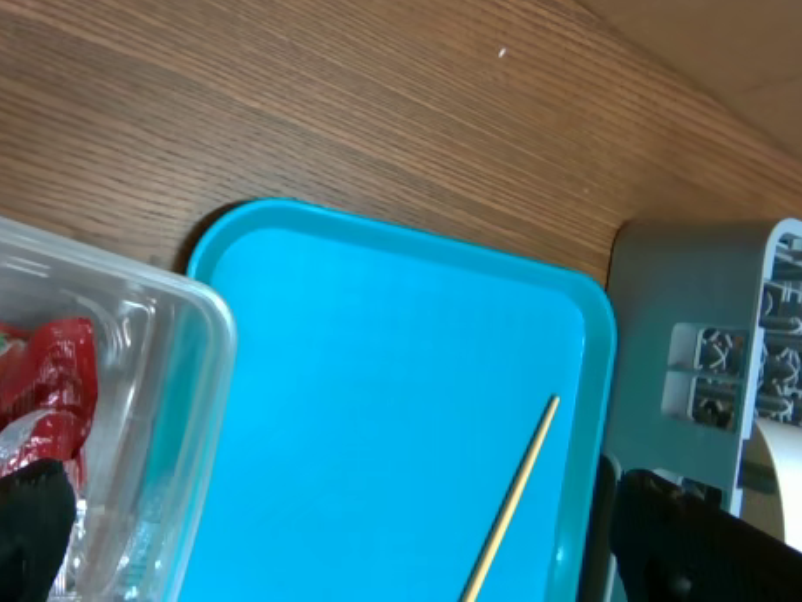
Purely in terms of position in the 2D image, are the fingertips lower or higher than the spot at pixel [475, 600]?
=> In the 2D image, the fingertips appear higher than the spot at pixel [475, 600].
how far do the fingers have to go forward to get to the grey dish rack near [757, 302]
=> Approx. 0.223m.
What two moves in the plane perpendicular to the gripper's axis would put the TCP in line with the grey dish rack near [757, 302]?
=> You'd move 0.244m to the right and 0.080m down.
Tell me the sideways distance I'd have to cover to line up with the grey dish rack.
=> I'd say 0.244m to the right.
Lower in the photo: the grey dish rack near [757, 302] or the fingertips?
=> The fingertips are lower in the photo.
